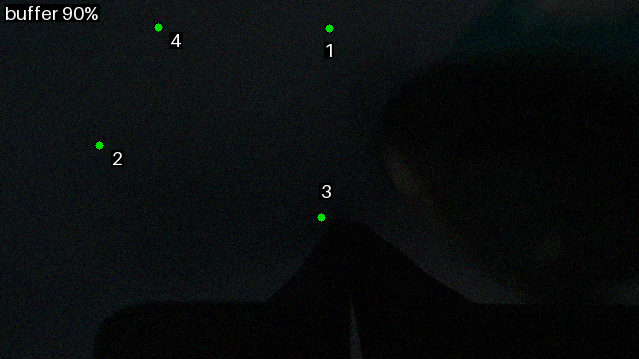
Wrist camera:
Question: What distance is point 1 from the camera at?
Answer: ~10.8 centimetres.

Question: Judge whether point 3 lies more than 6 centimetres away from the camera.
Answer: Yes.

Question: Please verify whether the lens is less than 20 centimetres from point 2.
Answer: Yes.

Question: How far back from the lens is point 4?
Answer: ~9.3 centimetres.

